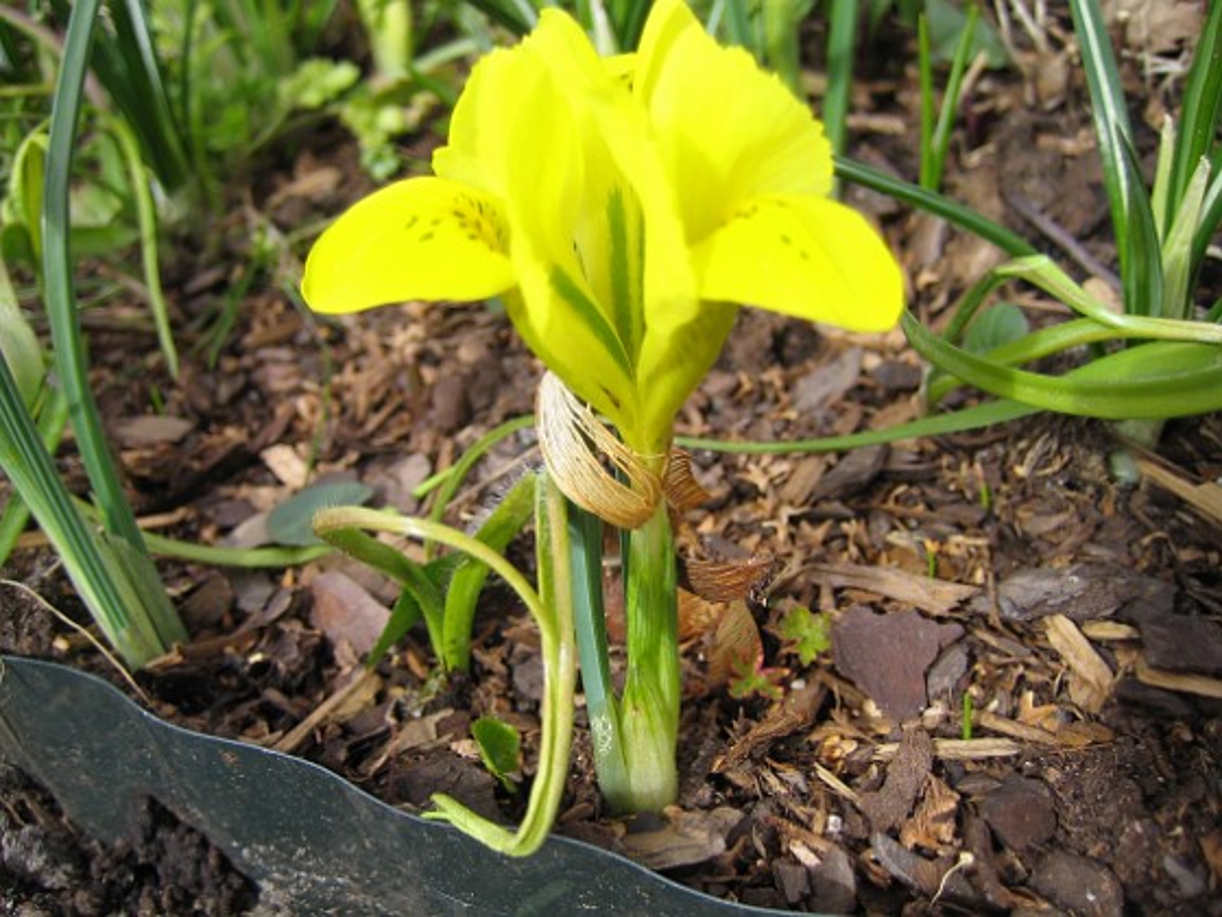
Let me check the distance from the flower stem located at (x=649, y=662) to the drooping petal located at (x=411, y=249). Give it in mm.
65
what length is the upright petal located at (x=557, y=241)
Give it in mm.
45
